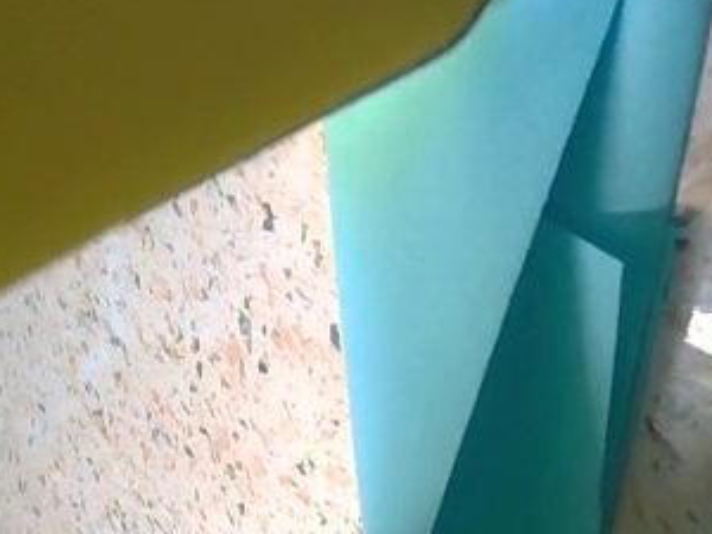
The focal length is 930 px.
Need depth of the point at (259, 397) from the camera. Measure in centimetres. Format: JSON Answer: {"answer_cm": 12.7}
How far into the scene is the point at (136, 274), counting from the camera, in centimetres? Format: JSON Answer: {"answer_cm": 15.1}
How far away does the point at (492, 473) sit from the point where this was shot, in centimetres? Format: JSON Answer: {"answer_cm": 8.3}
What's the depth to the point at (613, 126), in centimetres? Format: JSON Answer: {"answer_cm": 6.8}
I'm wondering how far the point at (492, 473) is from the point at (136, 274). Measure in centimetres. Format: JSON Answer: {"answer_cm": 8.5}
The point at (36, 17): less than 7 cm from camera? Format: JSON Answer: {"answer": true}
